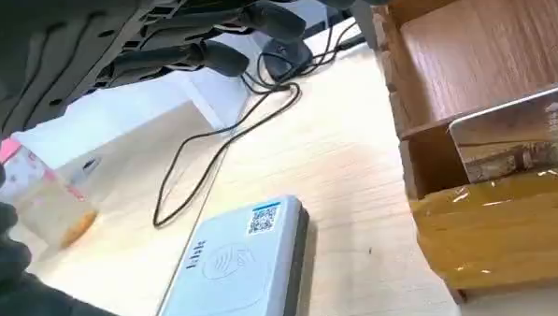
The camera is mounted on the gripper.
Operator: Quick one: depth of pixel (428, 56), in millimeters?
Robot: 214 millimeters
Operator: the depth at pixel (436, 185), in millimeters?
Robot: 159 millimeters
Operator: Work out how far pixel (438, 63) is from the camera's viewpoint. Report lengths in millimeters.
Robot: 209 millimeters
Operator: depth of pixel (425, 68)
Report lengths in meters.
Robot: 0.211 meters
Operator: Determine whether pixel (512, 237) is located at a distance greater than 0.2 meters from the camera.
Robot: no
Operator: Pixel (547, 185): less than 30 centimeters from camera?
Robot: yes
